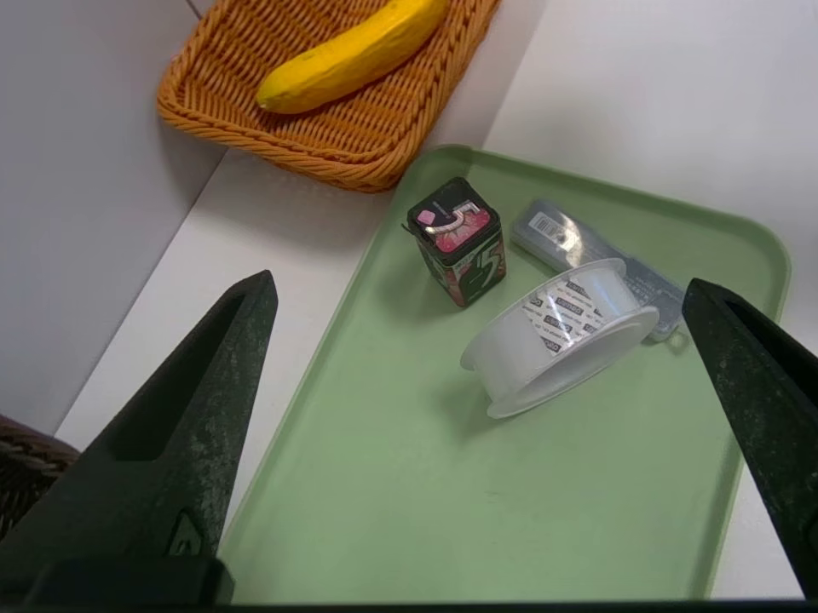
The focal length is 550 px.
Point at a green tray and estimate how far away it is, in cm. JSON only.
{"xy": [410, 477], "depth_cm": 34.5}
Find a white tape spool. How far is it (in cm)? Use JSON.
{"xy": [563, 336], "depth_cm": 26.0}
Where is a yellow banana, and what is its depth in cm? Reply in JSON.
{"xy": [349, 55], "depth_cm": 41.5}
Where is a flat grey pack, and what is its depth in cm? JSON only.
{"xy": [579, 247], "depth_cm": 36.3}
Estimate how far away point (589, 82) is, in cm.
42.8
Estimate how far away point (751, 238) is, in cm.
35.9
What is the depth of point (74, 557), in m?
0.060
